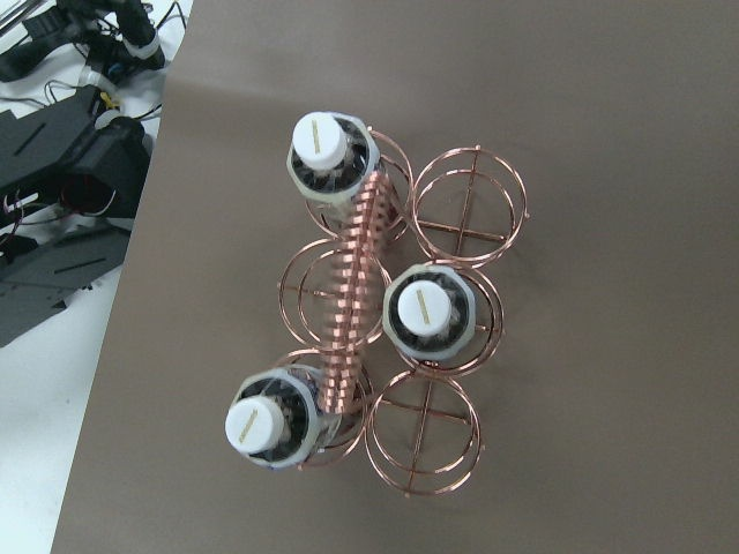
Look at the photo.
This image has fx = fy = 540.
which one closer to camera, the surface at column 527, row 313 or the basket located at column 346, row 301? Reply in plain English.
The closer one is the basket located at column 346, row 301.
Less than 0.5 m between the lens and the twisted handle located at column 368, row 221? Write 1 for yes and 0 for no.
1
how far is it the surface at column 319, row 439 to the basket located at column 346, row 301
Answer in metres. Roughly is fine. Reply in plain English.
Around 0.10 m, point to point.
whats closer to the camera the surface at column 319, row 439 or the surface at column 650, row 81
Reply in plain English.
The surface at column 319, row 439 is nearer.
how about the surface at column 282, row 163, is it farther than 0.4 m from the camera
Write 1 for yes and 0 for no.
1
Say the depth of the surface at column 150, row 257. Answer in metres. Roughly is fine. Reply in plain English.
I'd say 0.55 m.
